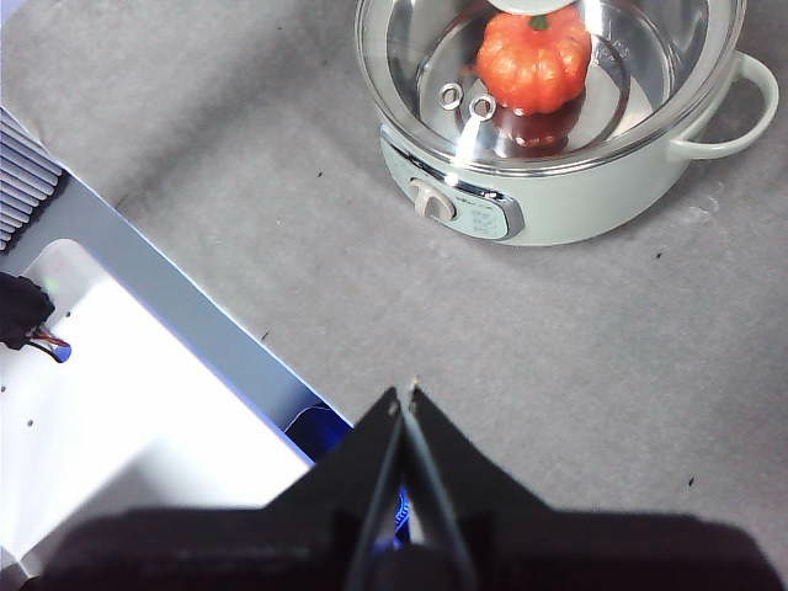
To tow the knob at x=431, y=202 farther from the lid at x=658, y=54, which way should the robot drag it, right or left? Left.
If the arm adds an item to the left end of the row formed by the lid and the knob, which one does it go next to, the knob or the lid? The knob.
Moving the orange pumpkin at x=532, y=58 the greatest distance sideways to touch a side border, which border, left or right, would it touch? Left.
